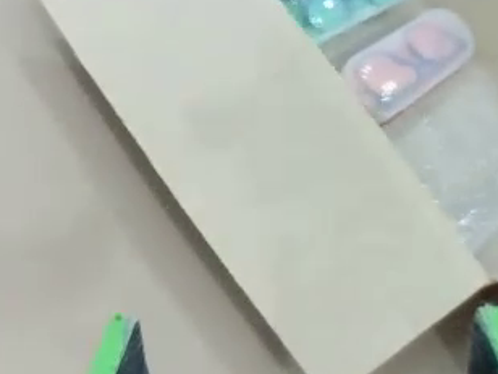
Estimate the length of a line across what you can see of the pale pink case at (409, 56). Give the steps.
Physical size ≈ 6.6 cm
Edge pixels: (391, 31), (432, 89)
Size in the image = √((432 − 391)² + (89 − 31)²) = 71 px
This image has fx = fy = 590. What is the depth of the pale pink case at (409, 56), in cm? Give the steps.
Distance = focal length × physical size ÷ size in the image = 590 × 6.6 ÷ 71 = 54.8 cm
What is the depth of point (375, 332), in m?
0.355
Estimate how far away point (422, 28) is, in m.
0.542
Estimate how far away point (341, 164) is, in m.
0.362
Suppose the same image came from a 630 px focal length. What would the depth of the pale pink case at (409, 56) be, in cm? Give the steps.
Distance = focal length × physical size ÷ size in the image = 630 × 6.6 ÷ 71 = 58.6 cm
